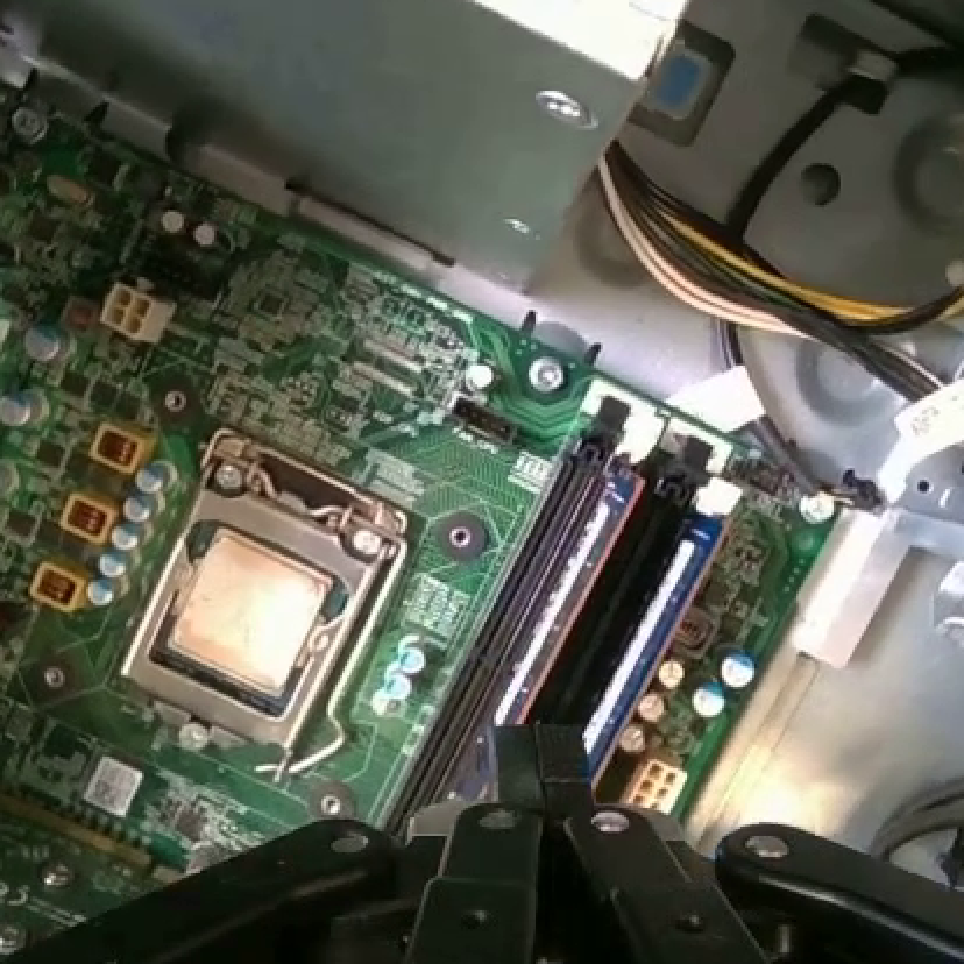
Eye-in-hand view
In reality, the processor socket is 5.0 centimeters wide.
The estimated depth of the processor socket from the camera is 21.8 centimeters.
